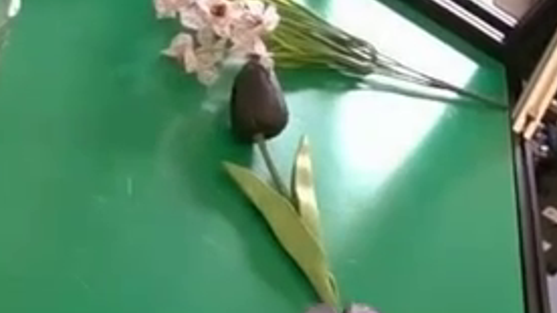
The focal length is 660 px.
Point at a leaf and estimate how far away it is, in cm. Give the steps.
Pixel: (295, 237)
Edge pixels: (245, 169), (337, 293)
Size in pixels = √((337 − 245)² + (293 − 169)²) = 154 px
True size ≈ 8.9 cm
Distance = focal length × true size / size in pixels = 660 × 8.9 / 154 = 38.1 cm
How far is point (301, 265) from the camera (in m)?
0.37
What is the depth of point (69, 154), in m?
0.34
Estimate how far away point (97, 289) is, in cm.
30.0
